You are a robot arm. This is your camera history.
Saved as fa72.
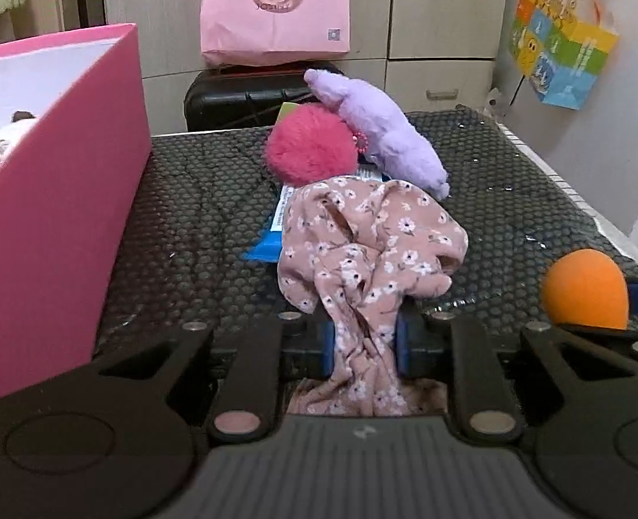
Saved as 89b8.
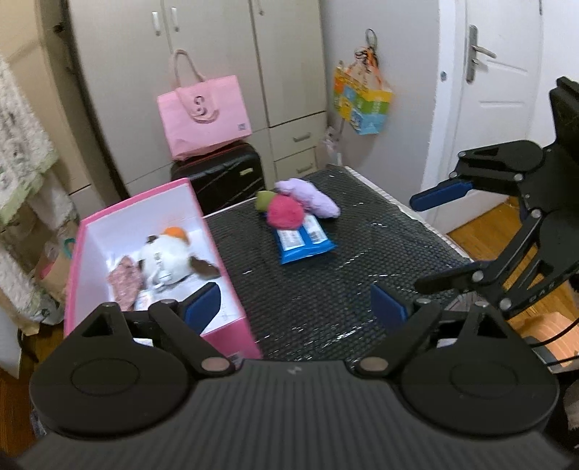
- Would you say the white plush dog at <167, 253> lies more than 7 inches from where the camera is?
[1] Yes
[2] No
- [1] Yes
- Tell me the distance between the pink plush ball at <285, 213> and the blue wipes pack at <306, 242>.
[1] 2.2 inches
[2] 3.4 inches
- [1] 2.2 inches
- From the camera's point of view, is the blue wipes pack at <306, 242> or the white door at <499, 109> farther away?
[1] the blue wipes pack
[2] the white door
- [2] the white door
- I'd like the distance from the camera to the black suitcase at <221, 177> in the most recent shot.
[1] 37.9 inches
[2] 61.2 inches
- [1] 37.9 inches
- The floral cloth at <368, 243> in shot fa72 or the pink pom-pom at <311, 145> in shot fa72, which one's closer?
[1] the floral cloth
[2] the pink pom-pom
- [1] the floral cloth
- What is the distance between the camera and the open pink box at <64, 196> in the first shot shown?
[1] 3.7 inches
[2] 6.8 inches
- [2] 6.8 inches
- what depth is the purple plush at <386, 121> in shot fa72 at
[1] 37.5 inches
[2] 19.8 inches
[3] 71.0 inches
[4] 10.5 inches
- [4] 10.5 inches
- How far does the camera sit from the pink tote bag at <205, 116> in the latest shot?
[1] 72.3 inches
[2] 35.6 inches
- [2] 35.6 inches
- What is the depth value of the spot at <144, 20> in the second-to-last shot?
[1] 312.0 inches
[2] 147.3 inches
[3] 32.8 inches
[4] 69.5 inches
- [3] 32.8 inches
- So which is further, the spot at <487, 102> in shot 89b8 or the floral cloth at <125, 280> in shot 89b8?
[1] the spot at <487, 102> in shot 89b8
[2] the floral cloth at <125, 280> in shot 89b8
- [1] the spot at <487, 102> in shot 89b8
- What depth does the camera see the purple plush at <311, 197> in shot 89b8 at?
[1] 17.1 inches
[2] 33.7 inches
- [1] 17.1 inches
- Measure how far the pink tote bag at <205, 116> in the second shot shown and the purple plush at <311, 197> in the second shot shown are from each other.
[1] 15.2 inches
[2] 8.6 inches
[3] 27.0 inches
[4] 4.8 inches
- [3] 27.0 inches
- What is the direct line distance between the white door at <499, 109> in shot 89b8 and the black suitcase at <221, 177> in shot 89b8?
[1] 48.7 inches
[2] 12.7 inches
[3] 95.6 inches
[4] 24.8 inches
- [1] 48.7 inches
